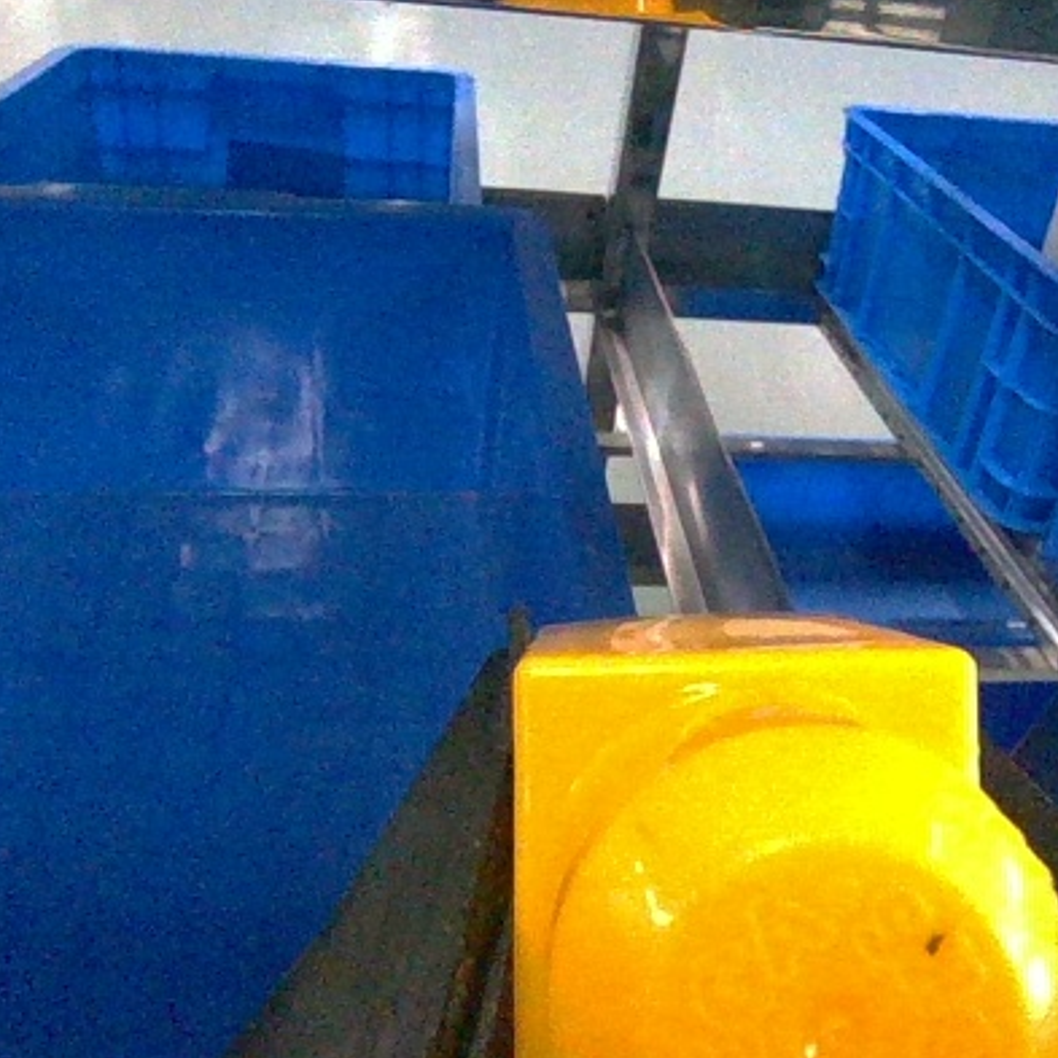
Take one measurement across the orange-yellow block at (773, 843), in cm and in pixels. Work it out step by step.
True size ≈ 3.1 cm
Opposite edges: (515, 843), (1027, 843)
Size in the image = 1027 - 515 = 512 px
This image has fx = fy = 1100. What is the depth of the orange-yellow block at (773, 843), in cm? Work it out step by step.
Depth = focal length × true size / size in the image = 1100 × 3.1 / 512 = 6.7 cm
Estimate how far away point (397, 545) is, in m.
0.58
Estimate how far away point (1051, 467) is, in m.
0.65
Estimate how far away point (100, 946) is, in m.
0.40
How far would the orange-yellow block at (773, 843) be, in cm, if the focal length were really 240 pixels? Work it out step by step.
Depth = focal length × true size / size in the image = 240 × 3.1 / 512 = 1.5 cm
